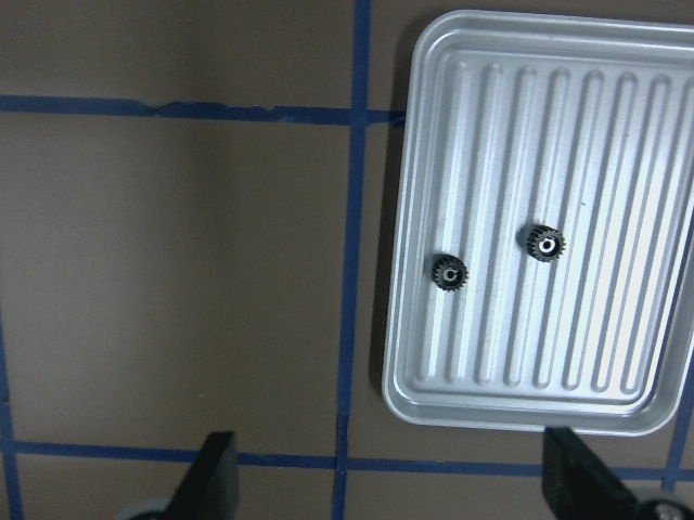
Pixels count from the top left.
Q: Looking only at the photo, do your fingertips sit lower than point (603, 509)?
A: nope
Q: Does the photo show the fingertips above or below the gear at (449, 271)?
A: below
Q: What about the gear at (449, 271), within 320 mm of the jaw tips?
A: yep
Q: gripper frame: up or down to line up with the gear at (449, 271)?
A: up
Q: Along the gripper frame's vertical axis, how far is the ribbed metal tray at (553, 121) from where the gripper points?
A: up: 12.9 cm
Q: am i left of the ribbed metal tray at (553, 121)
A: yep
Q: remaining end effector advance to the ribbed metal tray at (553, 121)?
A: about 15.5 cm
